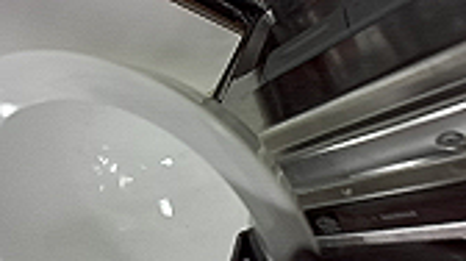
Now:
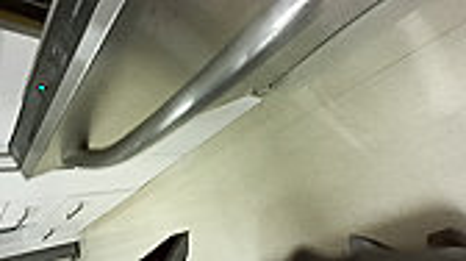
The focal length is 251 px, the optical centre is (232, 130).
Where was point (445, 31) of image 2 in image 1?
out of view
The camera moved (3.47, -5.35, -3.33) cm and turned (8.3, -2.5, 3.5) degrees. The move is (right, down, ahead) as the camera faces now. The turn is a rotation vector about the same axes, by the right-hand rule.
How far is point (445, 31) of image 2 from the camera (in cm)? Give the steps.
Same point in image 1: out of view, so can't triangulate
Depth by eye: about 63.8 cm
